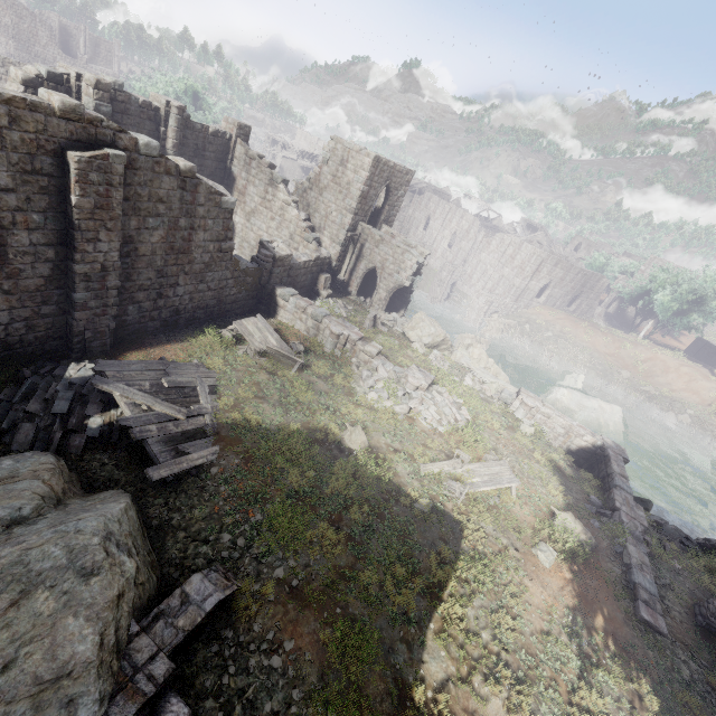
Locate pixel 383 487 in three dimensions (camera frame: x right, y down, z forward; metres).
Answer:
(0.81, 4.18, 11.58)

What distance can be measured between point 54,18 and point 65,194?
88.7m

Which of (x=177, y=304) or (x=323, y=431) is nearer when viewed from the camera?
(x=323, y=431)

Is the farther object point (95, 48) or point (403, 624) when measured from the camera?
point (95, 48)

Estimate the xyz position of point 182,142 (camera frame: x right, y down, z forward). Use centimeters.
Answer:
(-1041, -1280, 2128)

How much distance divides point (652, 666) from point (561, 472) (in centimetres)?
732

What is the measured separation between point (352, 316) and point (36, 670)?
20.5 m

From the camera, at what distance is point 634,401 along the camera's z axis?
35906 millimetres

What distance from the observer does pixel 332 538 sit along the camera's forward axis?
9391 mm

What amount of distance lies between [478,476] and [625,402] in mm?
31522

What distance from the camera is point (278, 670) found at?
6828 millimetres

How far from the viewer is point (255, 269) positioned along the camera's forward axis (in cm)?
1816

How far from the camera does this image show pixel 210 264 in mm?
15570

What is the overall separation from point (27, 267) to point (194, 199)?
5.60 meters

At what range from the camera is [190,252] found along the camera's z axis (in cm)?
1434

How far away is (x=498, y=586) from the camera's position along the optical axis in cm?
991

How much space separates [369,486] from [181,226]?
1148 centimetres

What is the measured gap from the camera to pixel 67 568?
5.71 meters

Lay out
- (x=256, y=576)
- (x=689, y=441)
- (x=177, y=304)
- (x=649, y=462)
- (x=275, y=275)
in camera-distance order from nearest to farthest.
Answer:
(x=256, y=576), (x=177, y=304), (x=275, y=275), (x=649, y=462), (x=689, y=441)

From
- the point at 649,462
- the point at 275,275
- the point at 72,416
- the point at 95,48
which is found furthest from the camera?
the point at 95,48

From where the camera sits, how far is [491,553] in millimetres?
10781

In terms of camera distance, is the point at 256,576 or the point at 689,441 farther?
the point at 689,441

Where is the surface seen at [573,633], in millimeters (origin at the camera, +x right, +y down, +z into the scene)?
(5635, 7216, 9367)
